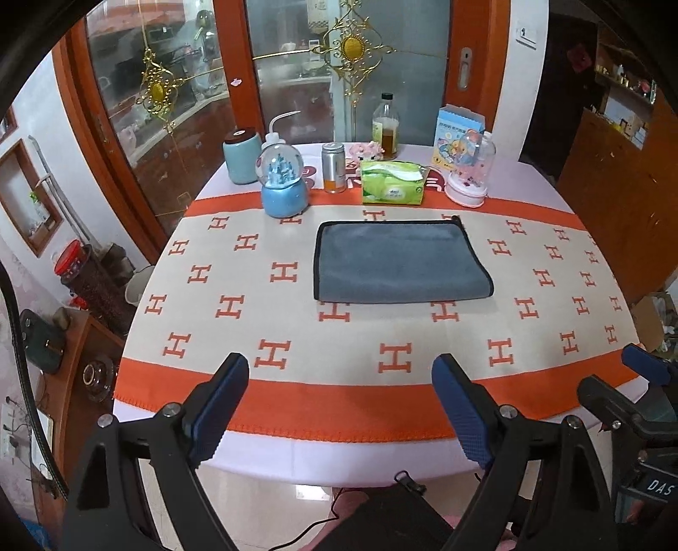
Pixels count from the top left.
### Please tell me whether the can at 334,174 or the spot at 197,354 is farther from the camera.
The can at 334,174

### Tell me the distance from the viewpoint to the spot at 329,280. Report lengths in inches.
15.9 in

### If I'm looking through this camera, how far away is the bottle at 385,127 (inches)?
24.0 in

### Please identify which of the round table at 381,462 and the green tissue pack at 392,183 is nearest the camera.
The round table

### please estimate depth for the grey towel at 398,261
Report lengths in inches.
17.6 in

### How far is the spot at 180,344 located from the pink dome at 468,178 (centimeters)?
69.1 cm

